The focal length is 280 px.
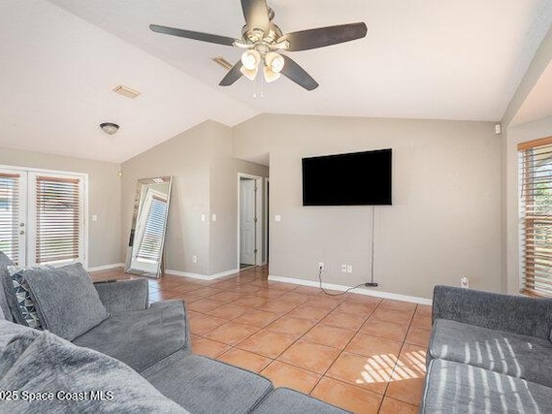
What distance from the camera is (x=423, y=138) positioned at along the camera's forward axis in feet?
11.6

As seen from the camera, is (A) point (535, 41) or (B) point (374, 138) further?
(B) point (374, 138)

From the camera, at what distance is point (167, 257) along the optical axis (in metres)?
5.44

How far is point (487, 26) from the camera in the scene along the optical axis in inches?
66.1

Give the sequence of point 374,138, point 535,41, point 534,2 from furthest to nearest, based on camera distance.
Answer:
point 374,138, point 535,41, point 534,2

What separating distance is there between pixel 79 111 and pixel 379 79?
3981 mm

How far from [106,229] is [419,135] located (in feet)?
19.7

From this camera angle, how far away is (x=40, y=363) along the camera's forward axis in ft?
1.97

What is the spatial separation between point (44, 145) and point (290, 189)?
4129mm

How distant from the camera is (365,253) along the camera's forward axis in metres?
3.95

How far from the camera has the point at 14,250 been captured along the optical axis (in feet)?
15.5

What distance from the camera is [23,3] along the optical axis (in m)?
2.39

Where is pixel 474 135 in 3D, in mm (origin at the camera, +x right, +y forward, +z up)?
(2388, 3244, 859)

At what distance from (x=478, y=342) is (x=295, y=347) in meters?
1.42

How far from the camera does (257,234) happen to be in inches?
239

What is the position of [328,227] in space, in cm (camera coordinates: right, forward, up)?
(81, 425, -31)

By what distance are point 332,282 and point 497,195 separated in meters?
2.40

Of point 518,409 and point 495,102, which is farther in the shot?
point 495,102

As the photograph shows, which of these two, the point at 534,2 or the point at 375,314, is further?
the point at 375,314

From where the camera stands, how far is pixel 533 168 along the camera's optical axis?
8.81ft

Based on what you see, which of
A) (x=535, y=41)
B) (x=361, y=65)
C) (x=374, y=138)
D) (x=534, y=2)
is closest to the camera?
(x=534, y=2)

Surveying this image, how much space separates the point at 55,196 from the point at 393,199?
5756mm

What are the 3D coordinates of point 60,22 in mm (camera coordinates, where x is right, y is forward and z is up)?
(-1928, 2611, 1654)
